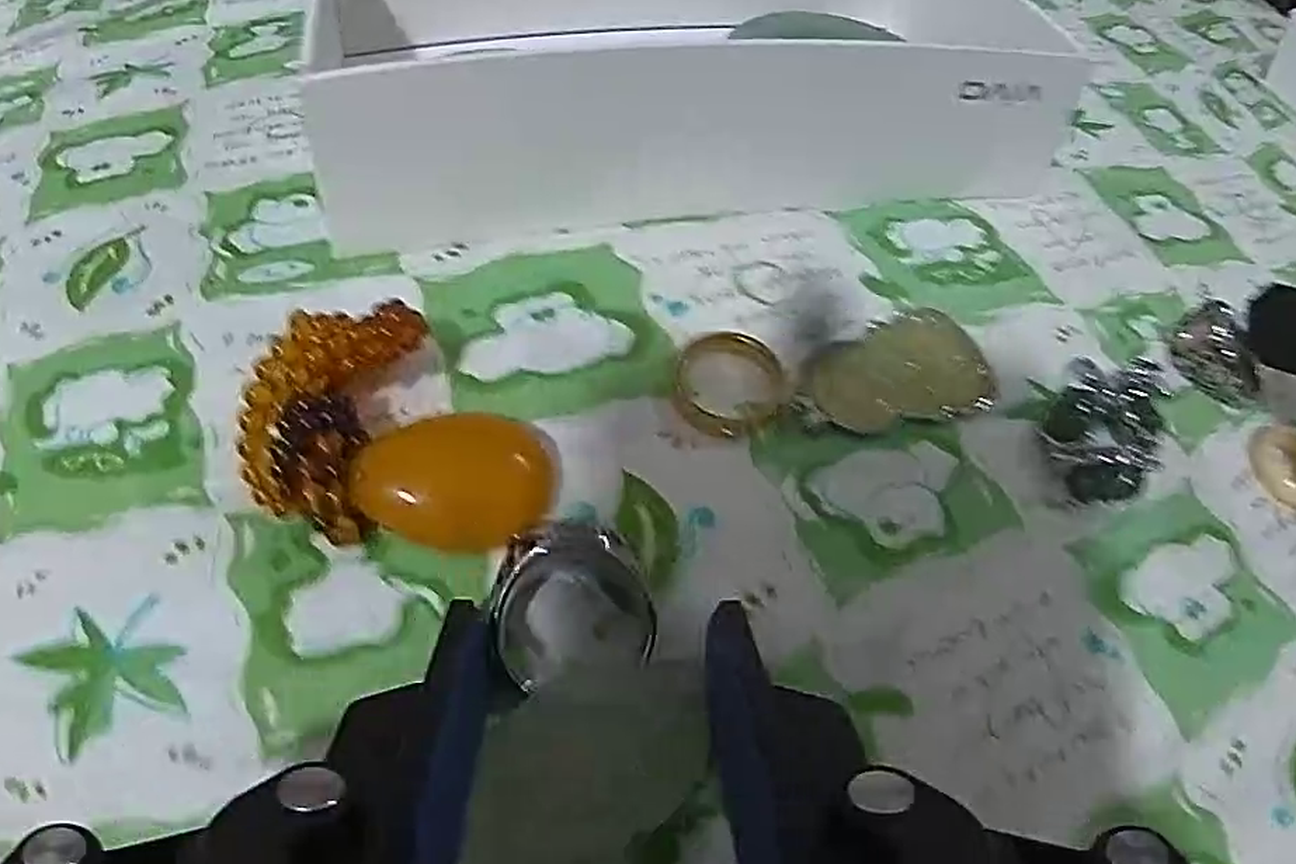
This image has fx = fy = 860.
How long is the oval amber stone at pixel x=458, y=478 in reality?

33 mm

gripper aperture needed for the oval amber stone at pixel x=458, y=478?

23 mm

Kindly provide the distance between the oval amber stone at pixel x=458, y=478 and the white box at pixel x=528, y=66.

79 mm

